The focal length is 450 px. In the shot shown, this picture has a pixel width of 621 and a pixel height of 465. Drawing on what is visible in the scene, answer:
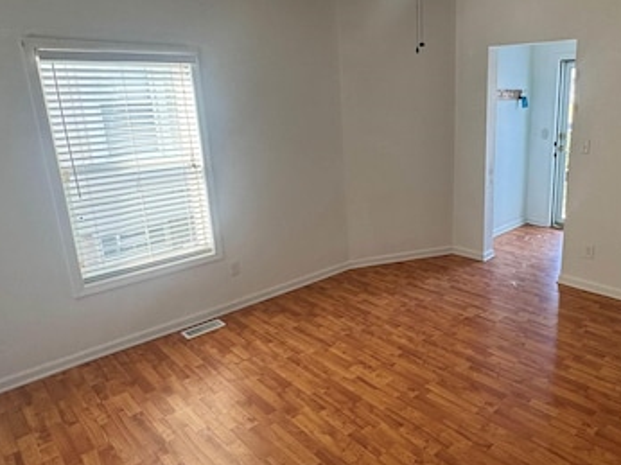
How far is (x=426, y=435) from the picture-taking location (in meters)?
2.31

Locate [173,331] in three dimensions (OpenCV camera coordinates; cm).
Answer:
(-96, 73, 378)

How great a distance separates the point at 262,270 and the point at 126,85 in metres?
1.75

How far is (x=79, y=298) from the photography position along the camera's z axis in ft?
11.2

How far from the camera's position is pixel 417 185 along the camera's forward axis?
180 inches

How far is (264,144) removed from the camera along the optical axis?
3.93 meters

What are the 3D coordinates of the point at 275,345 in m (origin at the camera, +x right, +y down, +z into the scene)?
(-0.20, 0.79, 3.40)

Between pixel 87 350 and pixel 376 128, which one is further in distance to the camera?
pixel 376 128

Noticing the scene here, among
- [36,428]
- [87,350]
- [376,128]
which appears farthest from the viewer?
[376,128]

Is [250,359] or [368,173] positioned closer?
[250,359]

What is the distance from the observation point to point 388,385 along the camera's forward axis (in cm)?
276

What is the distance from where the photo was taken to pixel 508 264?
4349mm

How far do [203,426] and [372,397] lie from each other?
91 centimetres

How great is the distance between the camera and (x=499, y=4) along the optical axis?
367 centimetres

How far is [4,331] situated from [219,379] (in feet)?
4.21

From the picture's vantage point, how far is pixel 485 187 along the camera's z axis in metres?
4.31

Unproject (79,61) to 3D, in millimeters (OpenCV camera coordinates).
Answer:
(-1341, -1057, 3124)

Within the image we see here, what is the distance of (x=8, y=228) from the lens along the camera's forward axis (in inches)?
123

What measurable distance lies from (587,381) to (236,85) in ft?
10.7

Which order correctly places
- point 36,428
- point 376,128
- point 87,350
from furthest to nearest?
point 376,128 > point 87,350 > point 36,428

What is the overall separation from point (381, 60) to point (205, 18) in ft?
5.16

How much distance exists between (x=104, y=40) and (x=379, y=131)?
7.51ft
